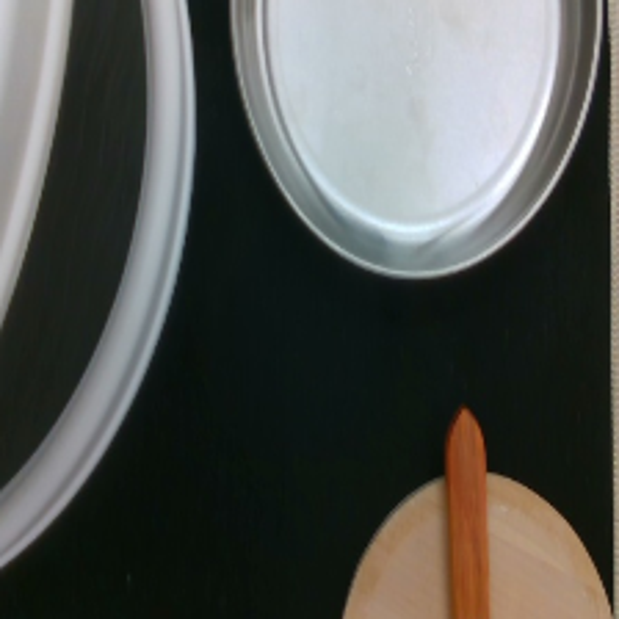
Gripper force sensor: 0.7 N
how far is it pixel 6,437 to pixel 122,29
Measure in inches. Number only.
5.3
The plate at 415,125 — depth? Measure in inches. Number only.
12.5
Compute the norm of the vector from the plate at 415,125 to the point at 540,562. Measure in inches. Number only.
5.7
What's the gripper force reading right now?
0.7 N
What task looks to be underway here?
No clear action is visible, but it may be picking up or placing the wooden stick or the dishes.
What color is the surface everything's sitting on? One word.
Black
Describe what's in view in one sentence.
A shiny metal pan, a pale wooden disc with a reddish-brown pointed wooden stick on it, and curved white-grey rims at the left, all against a black surface.
